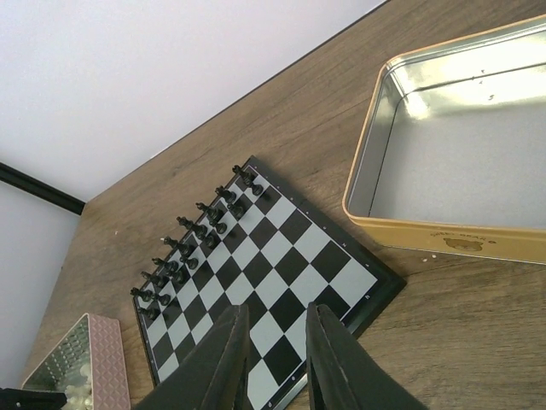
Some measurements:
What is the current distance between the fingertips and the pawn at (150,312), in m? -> roughly 0.401 m
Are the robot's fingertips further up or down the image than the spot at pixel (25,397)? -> In the image, the robot's fingertips appear further up.
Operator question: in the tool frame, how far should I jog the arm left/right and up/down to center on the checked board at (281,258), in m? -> Shift 0.007 m to the right and 0.131 m down.
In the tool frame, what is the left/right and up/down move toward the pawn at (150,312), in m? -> The alignment correction needed for the pawn at (150,312) in gripper coordinates is 0.167 m to the left and 0.247 m down.
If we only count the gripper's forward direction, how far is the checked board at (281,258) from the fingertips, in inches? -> 8.9 in along the approach axis.
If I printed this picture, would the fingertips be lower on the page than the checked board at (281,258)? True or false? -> True.
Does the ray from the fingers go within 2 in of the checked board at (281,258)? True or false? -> False
